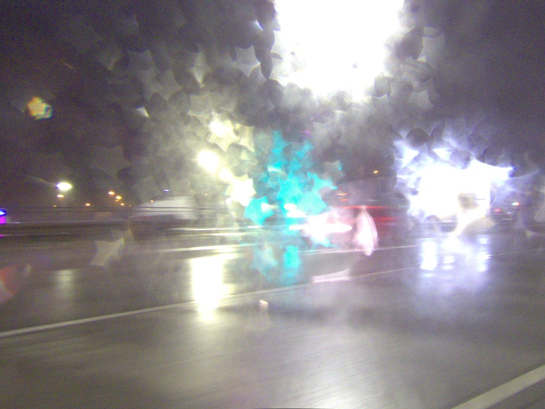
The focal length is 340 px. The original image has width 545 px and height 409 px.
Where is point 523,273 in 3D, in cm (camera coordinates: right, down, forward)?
(541, 142, 690)

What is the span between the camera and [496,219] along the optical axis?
2243 cm

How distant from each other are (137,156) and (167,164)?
1372 millimetres

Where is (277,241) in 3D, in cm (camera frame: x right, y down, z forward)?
(19, 129, 1207)

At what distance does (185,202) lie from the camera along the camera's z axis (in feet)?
58.0

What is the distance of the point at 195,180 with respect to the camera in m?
13.2

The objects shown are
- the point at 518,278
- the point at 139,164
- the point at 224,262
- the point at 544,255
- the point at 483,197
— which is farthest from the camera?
the point at 483,197

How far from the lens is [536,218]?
24004mm

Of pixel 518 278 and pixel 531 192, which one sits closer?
pixel 518 278

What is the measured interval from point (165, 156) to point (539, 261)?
12.5 m

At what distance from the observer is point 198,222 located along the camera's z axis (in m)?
12.5

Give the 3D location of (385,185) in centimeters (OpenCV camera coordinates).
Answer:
(1285, -204, 3750)

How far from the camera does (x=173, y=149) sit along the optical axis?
44.5ft

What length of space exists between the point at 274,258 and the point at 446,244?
6556mm

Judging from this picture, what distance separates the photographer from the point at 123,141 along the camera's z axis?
12271 millimetres

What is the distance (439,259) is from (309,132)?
8.83 meters

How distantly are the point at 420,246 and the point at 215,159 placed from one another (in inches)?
348

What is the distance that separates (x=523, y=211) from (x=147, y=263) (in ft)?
89.1

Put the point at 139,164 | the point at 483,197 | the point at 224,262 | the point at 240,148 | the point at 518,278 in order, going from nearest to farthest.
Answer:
1. the point at 518,278
2. the point at 224,262
3. the point at 139,164
4. the point at 240,148
5. the point at 483,197

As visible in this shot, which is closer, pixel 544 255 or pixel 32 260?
pixel 32 260

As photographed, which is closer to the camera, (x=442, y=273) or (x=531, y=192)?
(x=442, y=273)

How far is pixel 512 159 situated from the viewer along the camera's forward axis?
2426 cm

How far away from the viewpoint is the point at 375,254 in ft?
40.4
